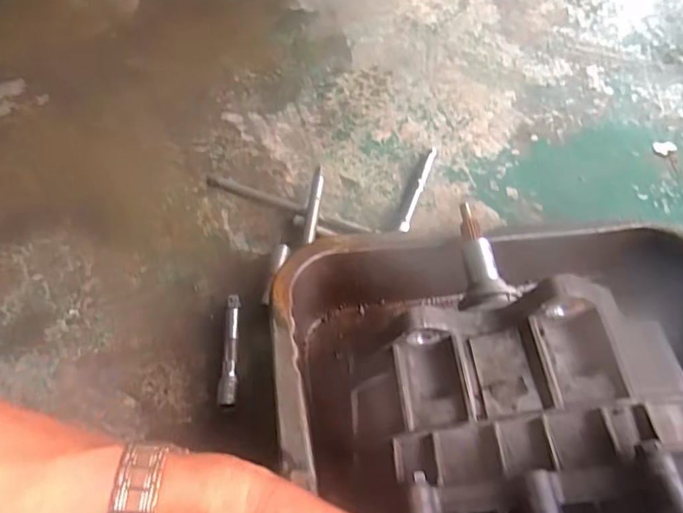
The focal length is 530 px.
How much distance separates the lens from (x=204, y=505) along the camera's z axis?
231 mm

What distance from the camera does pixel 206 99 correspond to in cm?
78.9

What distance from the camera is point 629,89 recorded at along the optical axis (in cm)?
83.7

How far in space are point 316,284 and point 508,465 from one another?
23.9cm

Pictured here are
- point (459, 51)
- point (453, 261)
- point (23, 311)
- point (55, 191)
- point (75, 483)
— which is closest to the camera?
point (75, 483)

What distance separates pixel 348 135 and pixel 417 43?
0.906ft

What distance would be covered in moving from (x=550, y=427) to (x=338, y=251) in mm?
244

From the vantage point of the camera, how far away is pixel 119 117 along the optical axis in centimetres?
76.8

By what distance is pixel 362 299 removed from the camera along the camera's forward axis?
1.765 ft

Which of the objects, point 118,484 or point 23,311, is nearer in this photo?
point 118,484

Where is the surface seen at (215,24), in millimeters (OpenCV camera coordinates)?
(-229, -422, 928)

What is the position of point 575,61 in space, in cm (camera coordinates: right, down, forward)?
(39.1, -32.8, 88.3)

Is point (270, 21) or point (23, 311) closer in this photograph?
point (23, 311)

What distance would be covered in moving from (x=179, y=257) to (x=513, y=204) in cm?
43.3

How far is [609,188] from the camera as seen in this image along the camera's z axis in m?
0.712

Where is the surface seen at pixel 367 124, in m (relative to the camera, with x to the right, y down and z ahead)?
(0.039, -0.197, 0.775)

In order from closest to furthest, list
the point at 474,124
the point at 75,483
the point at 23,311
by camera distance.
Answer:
1. the point at 75,483
2. the point at 23,311
3. the point at 474,124

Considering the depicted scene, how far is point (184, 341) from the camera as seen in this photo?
550 millimetres

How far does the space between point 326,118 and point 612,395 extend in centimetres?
56.2

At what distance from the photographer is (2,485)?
215mm

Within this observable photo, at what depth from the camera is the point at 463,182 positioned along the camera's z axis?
0.715 meters

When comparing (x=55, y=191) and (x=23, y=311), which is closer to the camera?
(x=23, y=311)

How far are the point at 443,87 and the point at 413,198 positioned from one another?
0.833 ft
